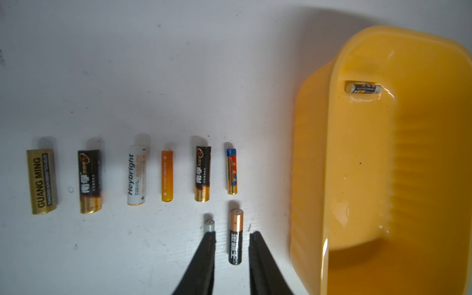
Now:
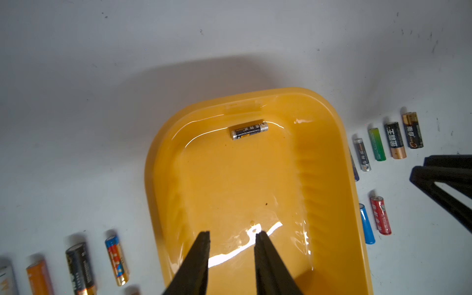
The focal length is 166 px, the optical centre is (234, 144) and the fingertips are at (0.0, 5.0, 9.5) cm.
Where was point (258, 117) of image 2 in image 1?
[370, 78]
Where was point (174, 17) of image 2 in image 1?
out of view
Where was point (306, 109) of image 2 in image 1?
[446, 71]
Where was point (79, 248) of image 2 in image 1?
[208, 147]
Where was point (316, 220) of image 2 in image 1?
[403, 189]
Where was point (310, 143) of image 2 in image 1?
[422, 112]
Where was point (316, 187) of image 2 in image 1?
[416, 157]
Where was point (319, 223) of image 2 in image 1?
[408, 192]
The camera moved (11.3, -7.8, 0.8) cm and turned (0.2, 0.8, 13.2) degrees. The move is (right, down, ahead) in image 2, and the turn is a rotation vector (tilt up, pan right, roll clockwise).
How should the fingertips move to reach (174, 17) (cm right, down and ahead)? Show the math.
In image 1: out of view, so can't triangulate
Estimated depth ≈ 17.7 cm
Right of the camera ≈ -6.4 cm
Down from the camera ≈ -12.8 cm
From the fingertips = (right, down, depth) - fingertips = (-6.4, -12.8, 17.7) - (0.0, 5.0, 9.5) = (-6.4, -17.8, 8.2) cm
Between the fingers? no
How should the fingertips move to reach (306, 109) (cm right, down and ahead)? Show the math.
In image 1: (446, 71)
Lens distortion: small
Corrected for the turn = (446, 71) rotated by (-0.2, -0.8, -13.2) degrees = (418, 28)
Disparity in x = 418 - 306 = 112 px
Pixels from centre = 418 - 234 = 184 px
Depth = (focal length × move right - pixels from centre × move ahead) / disparity = (166 × 11.3 - 184 × 0.8) / 112 = (1875.8 - 147.2) / 112 = 1728.6 / 112 = 15.4 cm
Right of the camera ≈ 6.8 cm
Down from the camera ≈ -3.1 cm
From the fingertips = (right, down, depth) - fingertips = (6.8, -3.1, 15.4) - (0.0, 5.0, 9.5) = (6.8, -8.1, 5.9) cm
Between the fingers? no
